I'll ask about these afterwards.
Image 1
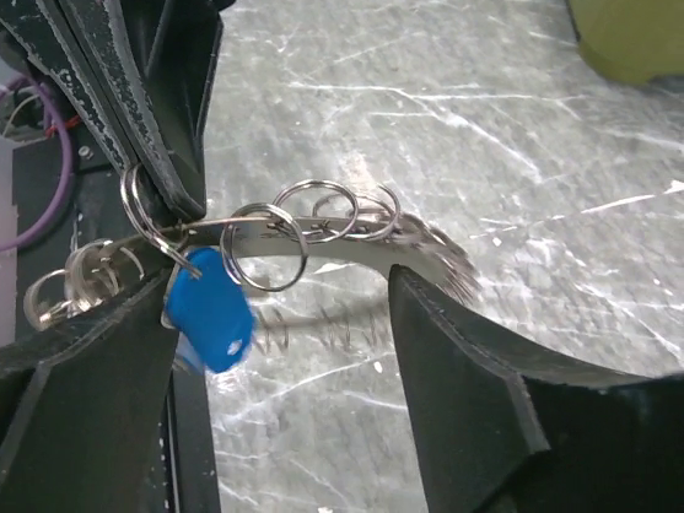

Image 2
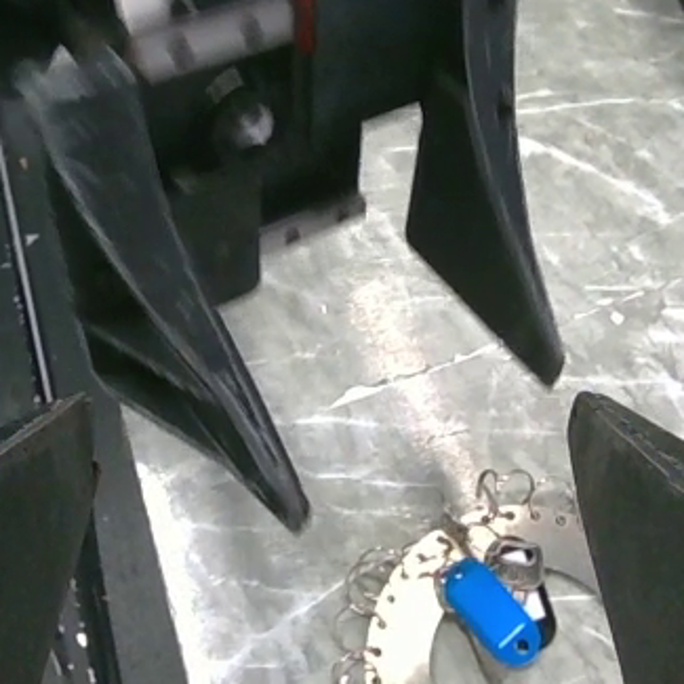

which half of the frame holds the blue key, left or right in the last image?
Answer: Right
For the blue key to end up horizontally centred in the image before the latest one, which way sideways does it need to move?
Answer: Right
